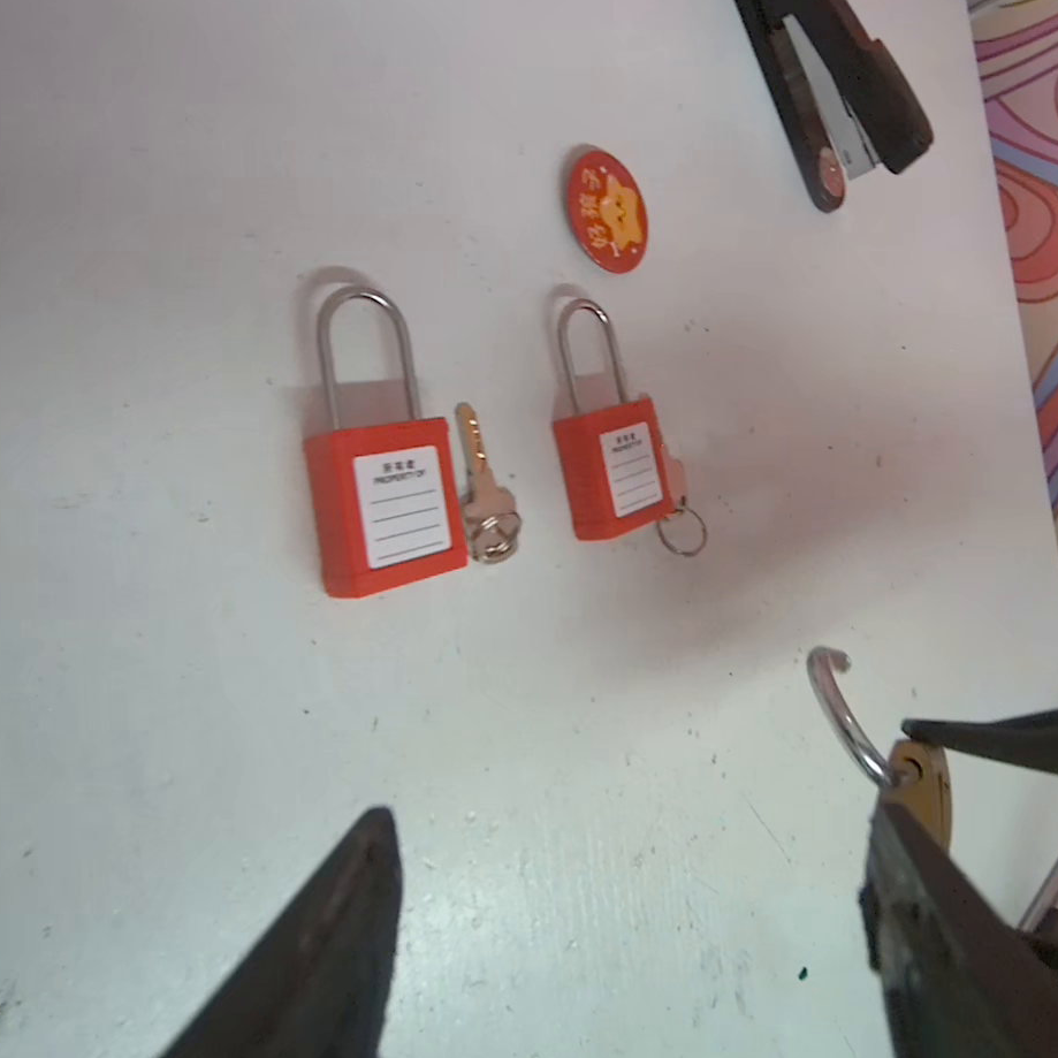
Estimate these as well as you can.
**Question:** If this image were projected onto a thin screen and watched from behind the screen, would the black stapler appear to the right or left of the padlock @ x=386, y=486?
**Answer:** left

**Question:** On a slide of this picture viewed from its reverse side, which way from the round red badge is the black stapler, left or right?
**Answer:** left

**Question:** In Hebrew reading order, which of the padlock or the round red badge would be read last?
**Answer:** the padlock

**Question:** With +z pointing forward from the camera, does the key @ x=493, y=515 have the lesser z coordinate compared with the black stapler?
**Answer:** yes

